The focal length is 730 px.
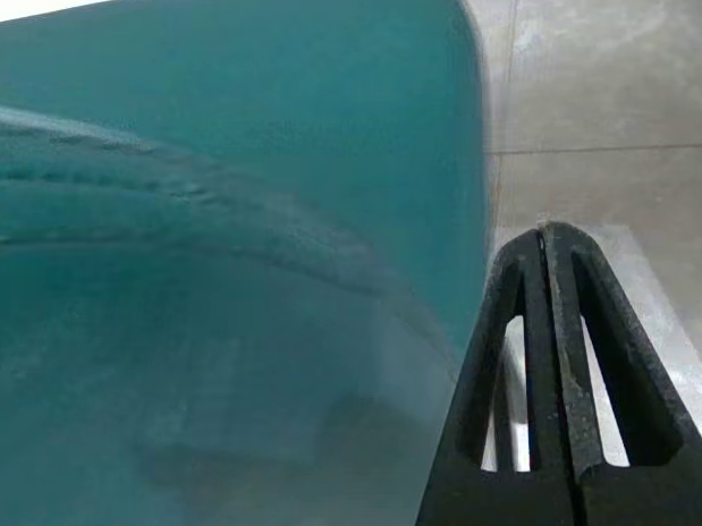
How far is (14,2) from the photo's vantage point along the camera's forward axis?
2028 mm

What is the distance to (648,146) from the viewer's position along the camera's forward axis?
1157 mm

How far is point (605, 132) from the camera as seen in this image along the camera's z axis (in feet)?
3.963

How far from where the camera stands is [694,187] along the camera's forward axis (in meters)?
1.073

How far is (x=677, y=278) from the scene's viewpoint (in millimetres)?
976

